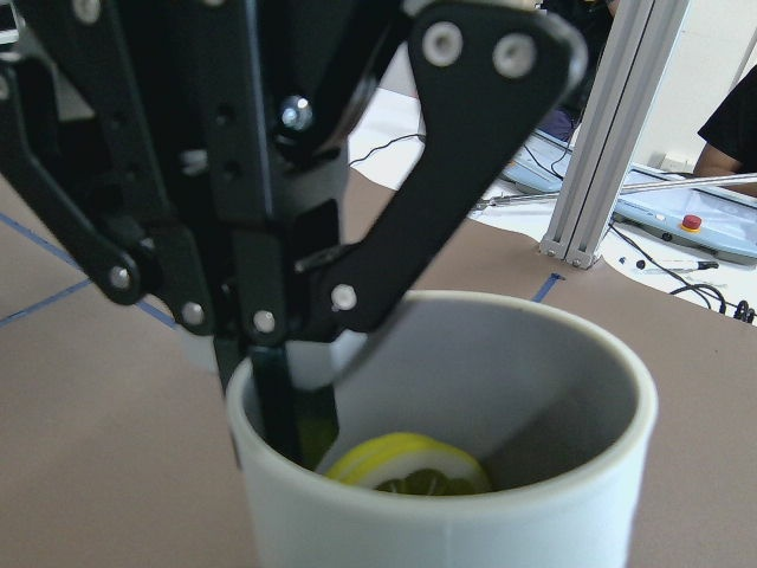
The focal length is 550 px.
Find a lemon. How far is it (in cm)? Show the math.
Location: (408, 464)
Edge pixels: (339, 459), (482, 467)
Size in pixels = √((482 - 339)² + (467 - 459)²) = 143 px
Actual size ≈ 4.4 cm
Depth = focal length · actual size / size in pixels = 550 · 4.4 / 143 = 16.9 cm
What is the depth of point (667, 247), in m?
0.945
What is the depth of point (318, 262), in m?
0.124
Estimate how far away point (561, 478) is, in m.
0.097
